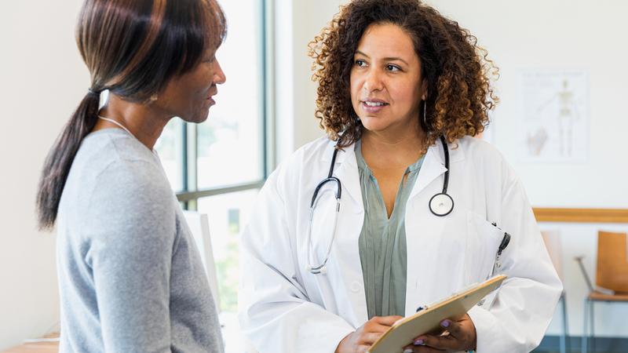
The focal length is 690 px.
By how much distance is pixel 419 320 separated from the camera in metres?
1.17

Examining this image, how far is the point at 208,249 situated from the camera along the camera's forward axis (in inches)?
69.9

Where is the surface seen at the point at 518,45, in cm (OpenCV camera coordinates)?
(133, -86, 449)

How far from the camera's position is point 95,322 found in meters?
0.83

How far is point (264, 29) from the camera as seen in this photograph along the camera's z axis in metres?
4.39

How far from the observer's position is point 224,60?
146 inches

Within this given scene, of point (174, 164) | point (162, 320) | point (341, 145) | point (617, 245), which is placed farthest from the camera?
point (617, 245)

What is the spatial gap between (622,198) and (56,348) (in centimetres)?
367

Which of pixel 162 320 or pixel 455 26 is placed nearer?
pixel 162 320

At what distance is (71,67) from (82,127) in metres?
1.30

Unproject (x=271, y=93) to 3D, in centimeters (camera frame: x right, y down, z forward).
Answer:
(-27, -53, 442)

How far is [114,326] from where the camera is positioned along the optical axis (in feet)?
2.54

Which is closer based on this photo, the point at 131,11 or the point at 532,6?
the point at 131,11

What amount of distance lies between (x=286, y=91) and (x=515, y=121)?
152cm

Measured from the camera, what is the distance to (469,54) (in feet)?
5.48

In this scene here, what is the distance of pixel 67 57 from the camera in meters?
2.06

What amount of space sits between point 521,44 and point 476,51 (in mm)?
2914

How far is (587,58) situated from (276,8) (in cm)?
201

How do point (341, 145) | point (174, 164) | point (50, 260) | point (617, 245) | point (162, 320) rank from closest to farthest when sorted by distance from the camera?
point (162, 320), point (341, 145), point (50, 260), point (174, 164), point (617, 245)

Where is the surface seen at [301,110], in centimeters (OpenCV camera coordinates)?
(-9, -44, 461)

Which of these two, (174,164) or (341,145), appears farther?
(174,164)

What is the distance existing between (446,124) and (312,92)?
3137 mm

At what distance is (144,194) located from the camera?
0.79 metres
